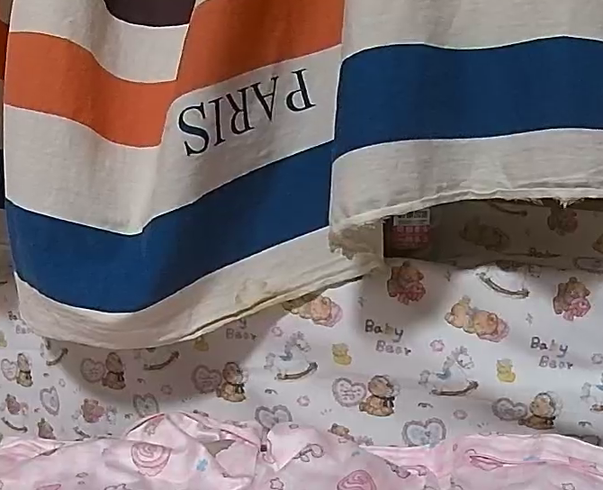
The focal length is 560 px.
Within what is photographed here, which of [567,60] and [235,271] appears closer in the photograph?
[567,60]

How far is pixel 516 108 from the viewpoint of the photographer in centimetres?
34.2

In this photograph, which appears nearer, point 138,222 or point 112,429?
point 138,222

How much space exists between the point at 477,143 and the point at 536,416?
0.706 ft

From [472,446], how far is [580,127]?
9.03 inches

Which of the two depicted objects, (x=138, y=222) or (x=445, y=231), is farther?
(x=445, y=231)

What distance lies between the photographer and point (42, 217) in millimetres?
410

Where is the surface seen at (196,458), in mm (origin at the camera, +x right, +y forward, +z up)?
(-77, 361, -144)

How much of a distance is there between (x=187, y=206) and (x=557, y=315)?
28.7cm

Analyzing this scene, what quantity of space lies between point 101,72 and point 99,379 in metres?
0.286

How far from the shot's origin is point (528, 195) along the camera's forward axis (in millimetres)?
340

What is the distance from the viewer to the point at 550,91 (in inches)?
12.99

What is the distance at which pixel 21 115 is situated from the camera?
417mm

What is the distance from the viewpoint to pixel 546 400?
0.386 metres

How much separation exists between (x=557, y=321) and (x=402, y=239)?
140mm

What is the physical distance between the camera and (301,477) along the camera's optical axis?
1.059 ft

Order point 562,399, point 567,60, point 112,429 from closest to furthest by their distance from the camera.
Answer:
point 567,60 < point 562,399 < point 112,429

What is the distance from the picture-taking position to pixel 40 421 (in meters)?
0.538

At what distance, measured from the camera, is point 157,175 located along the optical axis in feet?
1.300

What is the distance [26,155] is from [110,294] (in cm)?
14.2

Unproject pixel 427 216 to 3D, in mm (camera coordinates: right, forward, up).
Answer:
(103, 452, 25)

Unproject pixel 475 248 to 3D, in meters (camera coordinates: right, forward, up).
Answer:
(0.164, 0.511, 0.000)

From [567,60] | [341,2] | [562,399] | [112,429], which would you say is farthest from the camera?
[112,429]
